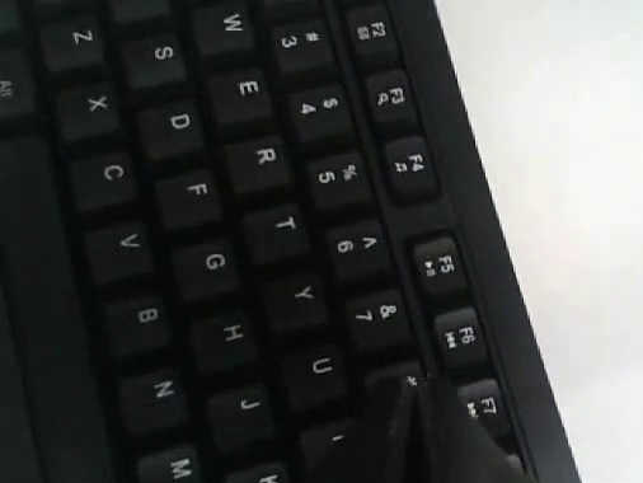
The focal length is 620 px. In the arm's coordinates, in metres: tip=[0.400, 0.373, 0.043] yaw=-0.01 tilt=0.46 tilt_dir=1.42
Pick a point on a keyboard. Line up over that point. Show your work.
Keyboard: pixel (252, 229)
Where the gripper would land: (400, 430)
Error right in the picture ≈ -0.037 m
Error up in the picture ≈ 0.050 m
Picture right, in the arm's axes = (cos(yaw), sin(yaw)) = (cos(-0.01), sin(-0.01)) = (1.000, -0.010)
Picture up, in the arm's axes = (-sin(yaw), cos(yaw)) = (0.010, 1.000)
Move = error right * picture right + error up * picture up = -0.037 * (1.000, -0.010) + 0.050 * (0.010, 1.000) = (-0.036, 0.050) m
Goal = tip + move = (0.400, 0.373) + (-0.036, 0.050) = (0.364, 0.423) m
Length of the move = sqrt((-0.036)^2 + 0.050^2) = 0.062 m
Lined up before the move (within 0.02 m)? 0.062 >= 0.02, so no
